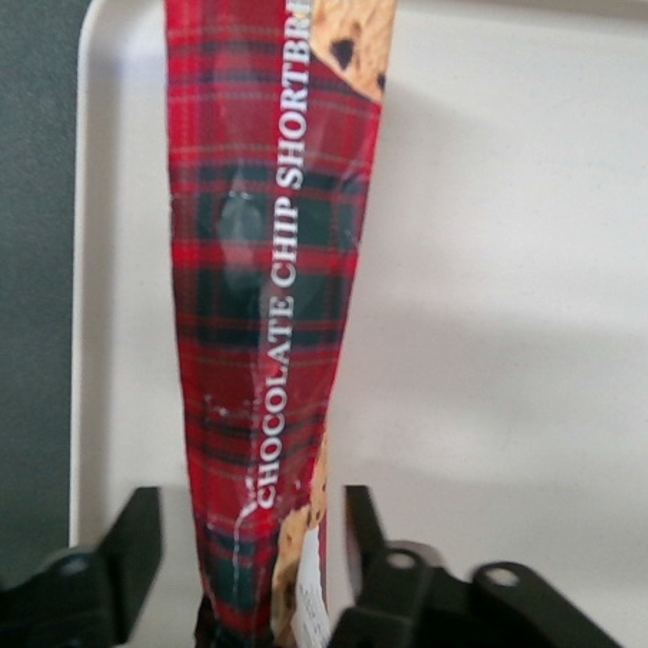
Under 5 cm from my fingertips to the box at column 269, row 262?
No
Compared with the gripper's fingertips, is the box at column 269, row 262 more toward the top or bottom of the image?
Top
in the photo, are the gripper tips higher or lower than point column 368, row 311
Lower
